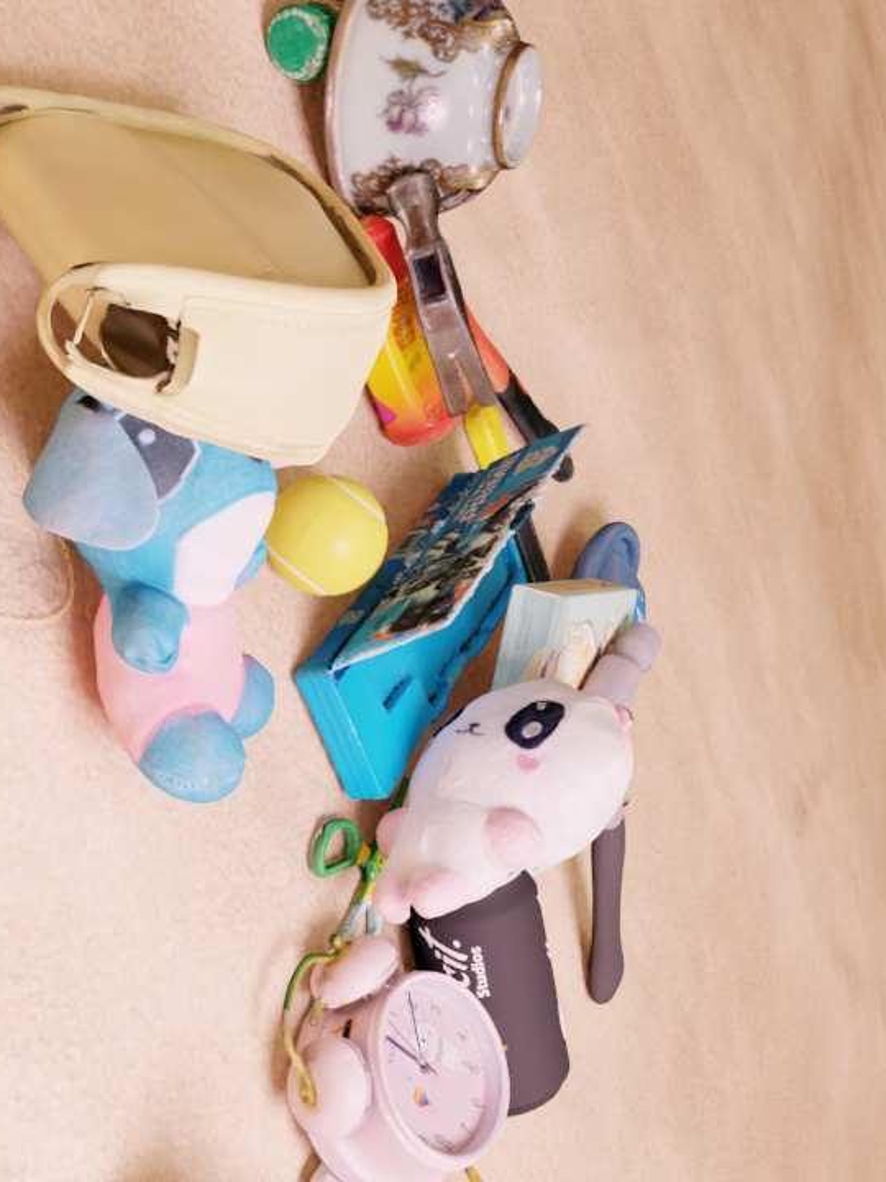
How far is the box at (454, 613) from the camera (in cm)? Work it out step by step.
Edge pixels: (578, 426), (333, 770)
Actual size across the line of sight ≈ 25.2 cm
Size in pixels = √((578 - 333)² + (770 - 426)²) = 422 px
Focal length ≈ 1510 px
Distance = focal length × actual size / size in pixels = 1510 × 25.2 / 422 = 90.2 cm
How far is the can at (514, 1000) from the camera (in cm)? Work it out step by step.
Edge pixels: (465, 905), (543, 1105)
Actual size across the line of sight ≈ 12.9 cm
Size in pixels = √((543 - 465)² + (1105 - 905)²) = 215 px
Distance = focal length × actual size / size in pixels = 1510 × 12.9 / 215 = 90.6 cm
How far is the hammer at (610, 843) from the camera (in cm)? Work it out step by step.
Edge pixels: (631, 622), (590, 997)
Actual size across the line of sight ≈ 26.4 cm
Size in pixels = √((631 - 590)² + (997 - 622)²) = 377 px
Distance = focal length × actual size / size in pixels = 1510 × 26.4 / 377 = 105.7 cm
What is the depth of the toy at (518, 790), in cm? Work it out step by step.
Edge pixels: (377, 840), (631, 727)
Actual size across the line of sight ≈ 15.7 cm
Size in pixels = √((631 - 377)² + (840 - 727)²) = 278 px
Distance = focal length × actual size / size in pixels = 1510 × 15.7 / 278 = 85.3 cm
